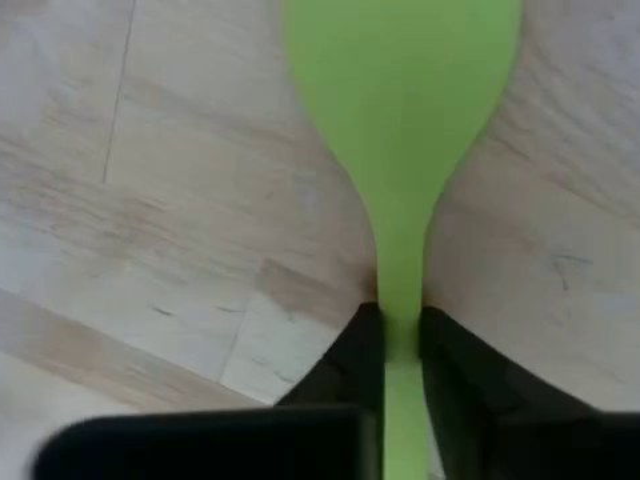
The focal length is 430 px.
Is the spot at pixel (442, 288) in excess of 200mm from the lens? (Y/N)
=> N.
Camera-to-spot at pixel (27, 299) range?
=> It's about 116mm away.
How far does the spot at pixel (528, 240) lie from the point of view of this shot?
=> Roughly 79mm.
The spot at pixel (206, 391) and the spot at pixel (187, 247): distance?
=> roughly 40mm
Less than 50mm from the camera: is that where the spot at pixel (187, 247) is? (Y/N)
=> N.
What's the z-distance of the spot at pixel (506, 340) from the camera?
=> Roughly 87mm.
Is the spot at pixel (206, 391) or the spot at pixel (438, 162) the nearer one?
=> The spot at pixel (438, 162).
